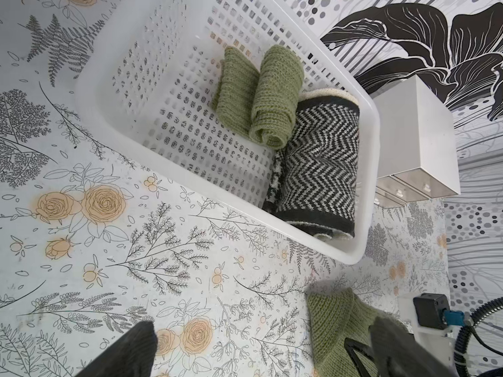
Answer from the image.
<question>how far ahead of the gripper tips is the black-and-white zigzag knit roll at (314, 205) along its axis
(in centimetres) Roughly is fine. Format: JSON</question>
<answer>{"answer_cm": 19}</answer>
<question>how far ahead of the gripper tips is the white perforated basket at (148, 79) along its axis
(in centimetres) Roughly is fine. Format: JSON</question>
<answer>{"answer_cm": 23}</answer>
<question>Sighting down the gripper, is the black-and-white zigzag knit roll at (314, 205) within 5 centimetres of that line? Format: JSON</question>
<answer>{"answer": false}</answer>
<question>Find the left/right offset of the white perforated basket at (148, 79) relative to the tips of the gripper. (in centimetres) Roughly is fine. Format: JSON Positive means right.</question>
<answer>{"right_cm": -13}</answer>
